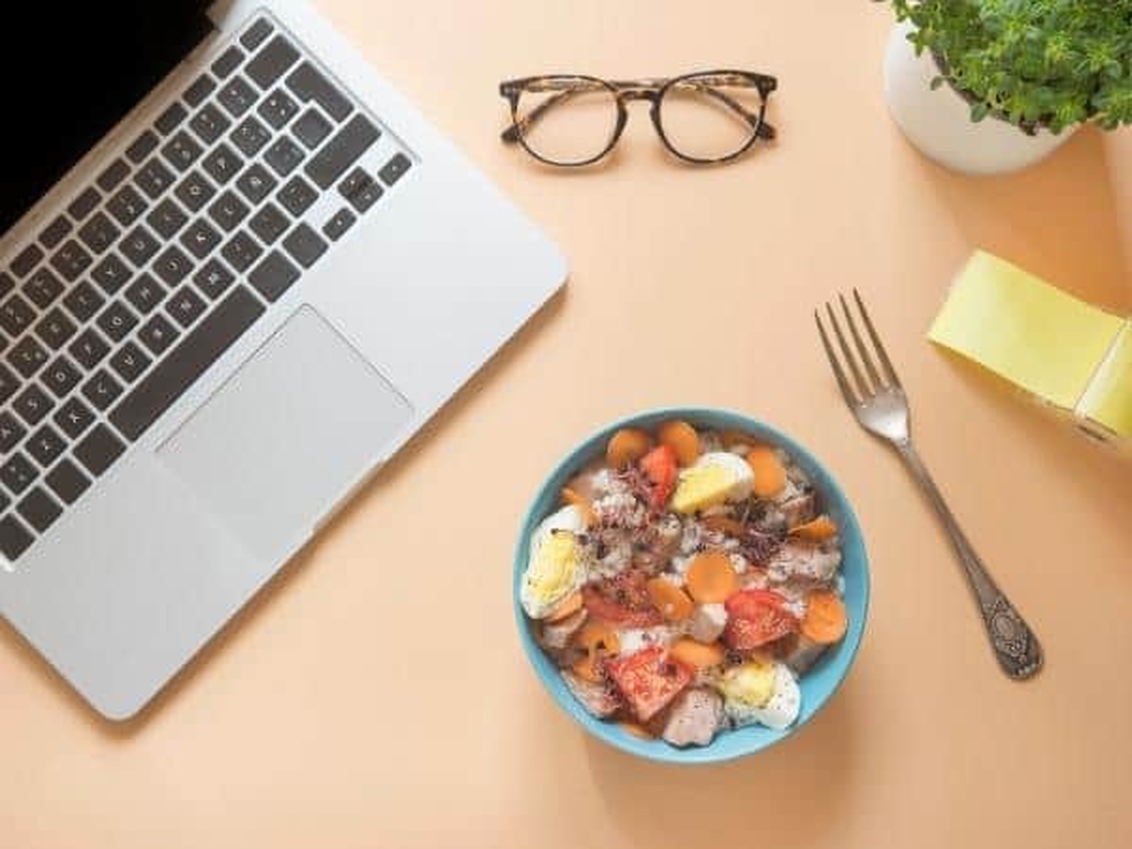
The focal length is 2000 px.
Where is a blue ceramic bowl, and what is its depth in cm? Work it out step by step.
Position in the image: (810, 683)
Edges: (561, 465), (829, 699)
Span in the image = √((829 - 561)² + (699 - 465)²) = 356 px
True span ≈ 15.7 cm
Distance from the camera = focal length × true span / span in the image = 2000 × 15.7 / 356 = 88.2 cm
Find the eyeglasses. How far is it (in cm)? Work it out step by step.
Position in the image: (604, 114)
Edges: (512, 117), (765, 112)
Span in the image = √((765 - 512)² + (117 - 112)²) = 253 px
True span ≈ 12.1 cm
Distance from the camera = focal length × true span / span in the image = 2000 × 12.1 / 253 = 95.7 cm
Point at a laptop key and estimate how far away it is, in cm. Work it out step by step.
Position in the image: (185, 363)
Edges: (119, 429), (253, 297)
Span in the image = √((253 - 119)² + (429 - 297)²) = 188 px
True span ≈ 8.7 cm
Distance from the camera = focal length × true span / span in the image = 2000 × 8.7 / 188 = 92.6 cm
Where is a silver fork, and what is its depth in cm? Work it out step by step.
Position in the image: (893, 429)
Edges: (829, 304), (1032, 674)
Span in the image = √((1032 - 829)² + (674 - 304)²) = 422 px
True span ≈ 19.7 cm
Distance from the camera = focal length × true span / span in the image = 2000 × 19.7 / 422 = 93.4 cm
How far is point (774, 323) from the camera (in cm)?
94.8
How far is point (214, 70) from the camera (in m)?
0.930
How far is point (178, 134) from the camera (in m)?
0.928
